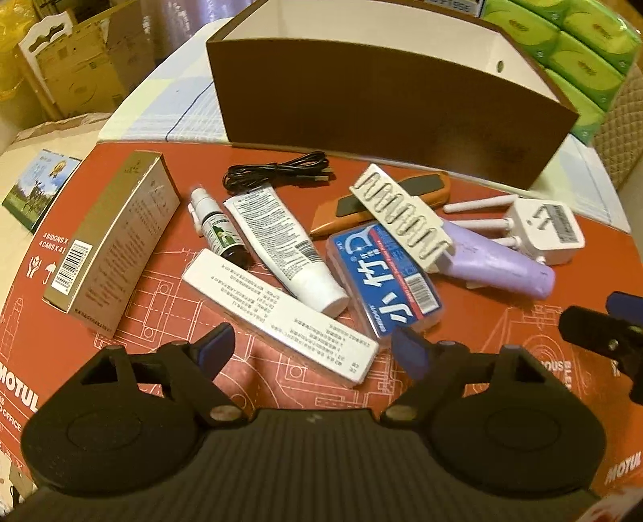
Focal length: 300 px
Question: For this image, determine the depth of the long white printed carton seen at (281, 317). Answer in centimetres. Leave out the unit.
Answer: 17

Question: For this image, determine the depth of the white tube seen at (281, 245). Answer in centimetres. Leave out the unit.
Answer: 22

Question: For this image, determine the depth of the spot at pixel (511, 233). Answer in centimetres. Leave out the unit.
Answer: 23

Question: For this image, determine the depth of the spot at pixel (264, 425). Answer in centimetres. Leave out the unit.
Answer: 6

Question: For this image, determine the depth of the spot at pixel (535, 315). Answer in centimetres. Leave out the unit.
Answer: 20

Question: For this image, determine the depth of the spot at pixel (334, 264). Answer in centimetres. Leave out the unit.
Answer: 20

